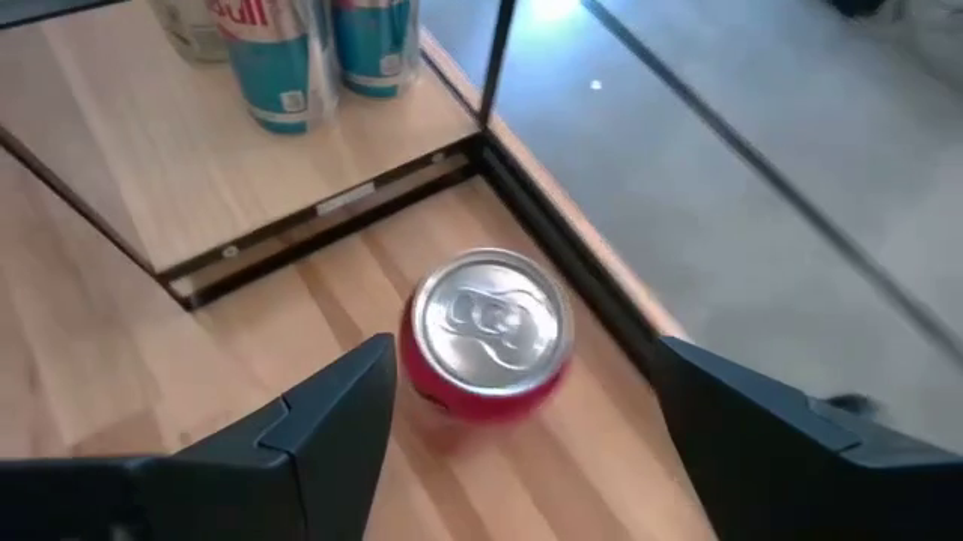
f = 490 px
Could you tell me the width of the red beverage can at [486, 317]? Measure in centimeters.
Something like 6.3 cm.
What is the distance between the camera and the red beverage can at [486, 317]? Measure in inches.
About 6.7 in.
